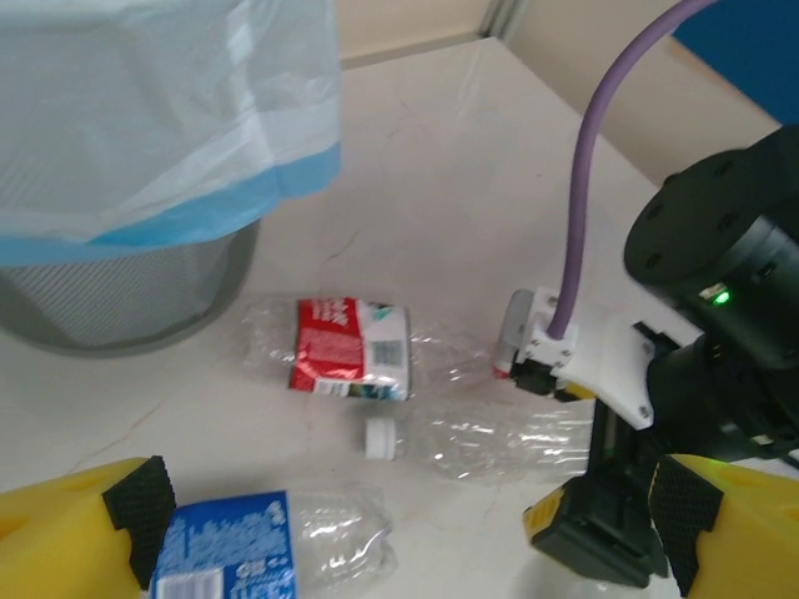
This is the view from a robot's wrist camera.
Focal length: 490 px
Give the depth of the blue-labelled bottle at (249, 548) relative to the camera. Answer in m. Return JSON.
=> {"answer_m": 0.28}
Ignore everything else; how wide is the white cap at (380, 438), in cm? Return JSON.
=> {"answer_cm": 2}
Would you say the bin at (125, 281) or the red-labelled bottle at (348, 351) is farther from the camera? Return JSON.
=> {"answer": "red-labelled bottle"}
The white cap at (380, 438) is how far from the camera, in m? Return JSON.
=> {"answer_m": 0.35}
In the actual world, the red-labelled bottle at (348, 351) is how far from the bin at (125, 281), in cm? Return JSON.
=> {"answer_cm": 15}
